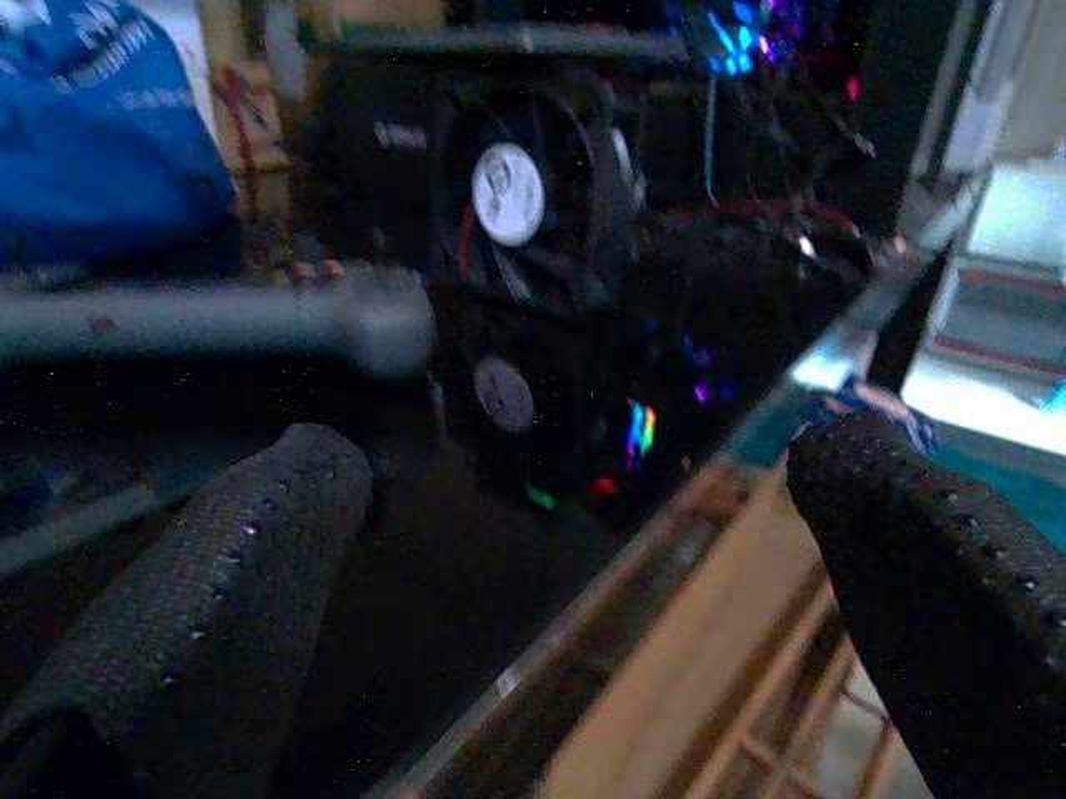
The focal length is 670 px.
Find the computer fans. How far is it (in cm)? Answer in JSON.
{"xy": [508, 192], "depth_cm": 38.5}
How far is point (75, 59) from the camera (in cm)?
43.2
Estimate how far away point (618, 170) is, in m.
0.356
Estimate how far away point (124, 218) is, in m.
0.431
